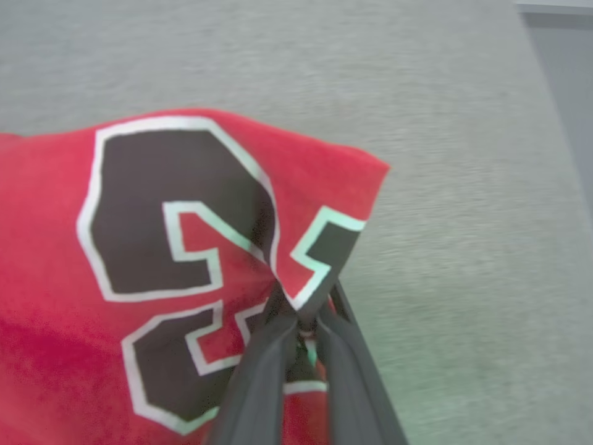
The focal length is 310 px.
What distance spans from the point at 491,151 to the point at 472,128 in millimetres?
17

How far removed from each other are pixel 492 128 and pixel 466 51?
2.39 inches

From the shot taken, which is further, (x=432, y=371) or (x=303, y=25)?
(x=303, y=25)

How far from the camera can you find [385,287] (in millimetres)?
146

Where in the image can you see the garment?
[15,259]

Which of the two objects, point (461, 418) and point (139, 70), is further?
point (139, 70)

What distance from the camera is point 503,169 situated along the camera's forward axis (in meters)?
0.17

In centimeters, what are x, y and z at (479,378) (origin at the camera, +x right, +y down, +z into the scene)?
(8.4, 7.2, 13.8)

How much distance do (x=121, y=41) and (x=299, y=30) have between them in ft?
0.35

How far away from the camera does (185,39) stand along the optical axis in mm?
179

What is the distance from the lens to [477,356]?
141 millimetres

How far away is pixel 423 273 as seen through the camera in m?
0.15

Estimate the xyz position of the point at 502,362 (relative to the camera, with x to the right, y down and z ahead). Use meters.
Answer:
(0.096, 0.066, 0.140)

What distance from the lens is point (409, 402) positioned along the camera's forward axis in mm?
133

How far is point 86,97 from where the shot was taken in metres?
0.16

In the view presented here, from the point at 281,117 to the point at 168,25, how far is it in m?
0.10

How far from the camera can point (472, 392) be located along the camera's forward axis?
0.14m
